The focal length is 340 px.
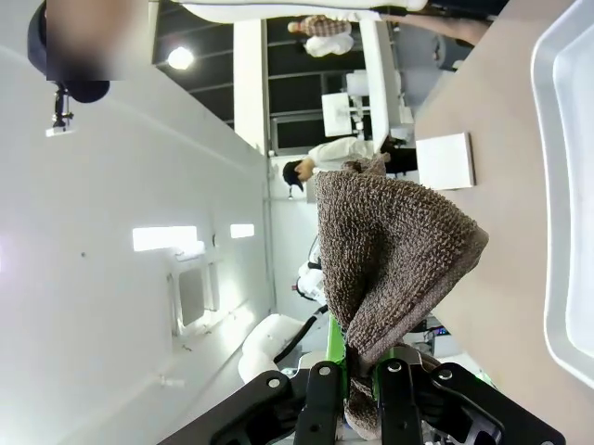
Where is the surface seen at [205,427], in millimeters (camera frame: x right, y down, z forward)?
(-23, 52, 77)

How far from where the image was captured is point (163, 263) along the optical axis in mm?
2639

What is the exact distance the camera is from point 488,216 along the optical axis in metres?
0.519

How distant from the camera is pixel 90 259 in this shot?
1.802 metres

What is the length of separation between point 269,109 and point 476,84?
16.454 ft

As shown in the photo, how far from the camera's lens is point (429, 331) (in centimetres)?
234.4

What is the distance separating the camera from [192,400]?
2794 millimetres

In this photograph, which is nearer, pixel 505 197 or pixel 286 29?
pixel 505 197

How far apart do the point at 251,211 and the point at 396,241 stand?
477.3 cm

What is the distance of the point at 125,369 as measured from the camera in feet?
6.542

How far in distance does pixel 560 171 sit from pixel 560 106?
0.250 ft

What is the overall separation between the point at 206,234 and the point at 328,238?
345.8 centimetres

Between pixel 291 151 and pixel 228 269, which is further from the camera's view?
pixel 291 151

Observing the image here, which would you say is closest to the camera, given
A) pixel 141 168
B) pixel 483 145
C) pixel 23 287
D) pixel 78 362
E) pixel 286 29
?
pixel 483 145

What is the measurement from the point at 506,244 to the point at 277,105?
5.154 metres

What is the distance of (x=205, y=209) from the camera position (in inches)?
136.52

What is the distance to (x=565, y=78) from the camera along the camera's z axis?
0.249 m

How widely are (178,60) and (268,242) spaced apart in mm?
3044

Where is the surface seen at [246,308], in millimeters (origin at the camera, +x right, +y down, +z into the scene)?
(-603, 1001, 4387)

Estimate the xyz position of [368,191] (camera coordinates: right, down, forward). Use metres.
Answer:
(0.025, -0.014, 0.109)

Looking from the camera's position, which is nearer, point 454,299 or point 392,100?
point 454,299

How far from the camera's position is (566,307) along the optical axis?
0.282 m

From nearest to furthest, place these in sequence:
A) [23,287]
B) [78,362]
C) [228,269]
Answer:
[23,287] < [78,362] < [228,269]
